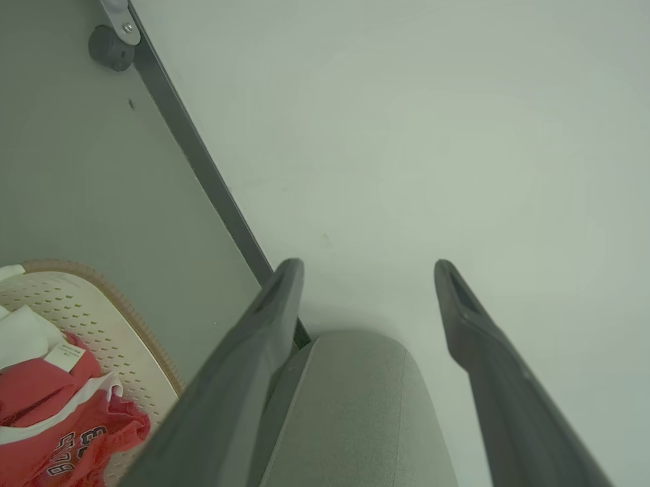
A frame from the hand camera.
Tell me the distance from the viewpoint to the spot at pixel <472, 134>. about 54.2 cm
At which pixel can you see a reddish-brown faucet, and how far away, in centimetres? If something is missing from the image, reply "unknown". unknown
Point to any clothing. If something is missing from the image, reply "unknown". <31, 406>
